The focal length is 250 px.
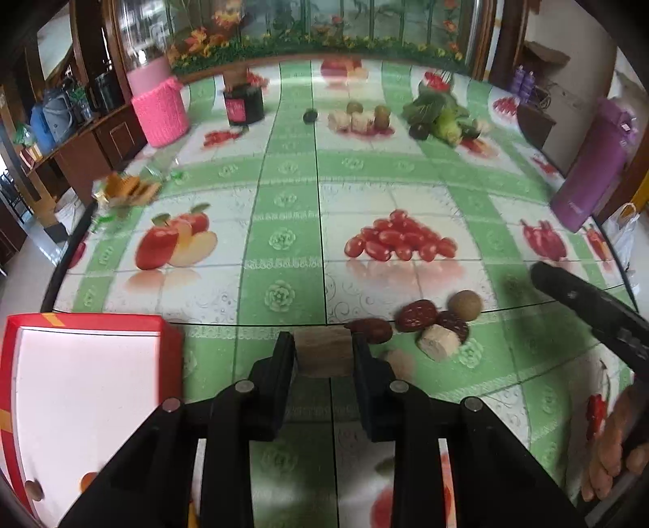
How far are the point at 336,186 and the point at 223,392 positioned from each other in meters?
0.200

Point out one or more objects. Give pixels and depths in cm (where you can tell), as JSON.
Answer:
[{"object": "red box", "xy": [91, 325]}, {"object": "round brown fruit", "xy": [465, 304], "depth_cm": 14.2}, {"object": "blurred brown chunk", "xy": [323, 352], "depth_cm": 10.7}]

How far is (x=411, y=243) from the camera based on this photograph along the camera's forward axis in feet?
0.618

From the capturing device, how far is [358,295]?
164 millimetres

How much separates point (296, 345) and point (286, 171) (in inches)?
7.50

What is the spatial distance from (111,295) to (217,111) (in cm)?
37.5

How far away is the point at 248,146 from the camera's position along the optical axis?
0.272 meters

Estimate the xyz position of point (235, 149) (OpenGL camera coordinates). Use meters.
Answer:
(-0.108, 0.156, -0.271)

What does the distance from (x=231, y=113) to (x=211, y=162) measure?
10.6 cm

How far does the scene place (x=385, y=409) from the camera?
7.2 cm

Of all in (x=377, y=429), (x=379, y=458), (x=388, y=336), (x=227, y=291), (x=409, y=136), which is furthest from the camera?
(x=409, y=136)

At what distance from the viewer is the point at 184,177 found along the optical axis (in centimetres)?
24.4

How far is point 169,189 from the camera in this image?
0.234 meters

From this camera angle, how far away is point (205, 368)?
0.450ft

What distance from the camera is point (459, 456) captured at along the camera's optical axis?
0.052 m

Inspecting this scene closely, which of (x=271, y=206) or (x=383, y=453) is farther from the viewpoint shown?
(x=271, y=206)

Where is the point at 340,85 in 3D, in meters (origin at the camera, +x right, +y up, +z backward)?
(0.034, 0.353, -0.369)

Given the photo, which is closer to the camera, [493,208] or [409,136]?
[493,208]
